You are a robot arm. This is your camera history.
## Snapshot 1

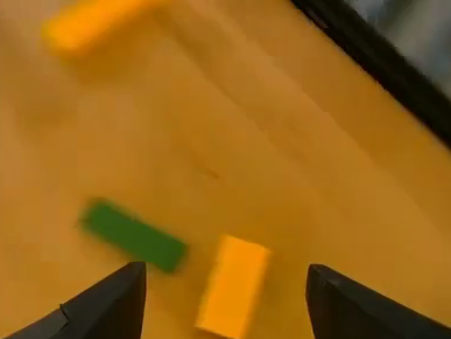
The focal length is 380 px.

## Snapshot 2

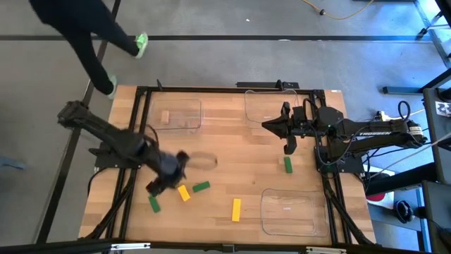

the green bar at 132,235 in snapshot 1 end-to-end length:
8.6 cm.
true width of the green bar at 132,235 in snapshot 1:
2.6 cm.
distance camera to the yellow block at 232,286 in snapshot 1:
25.5 cm.
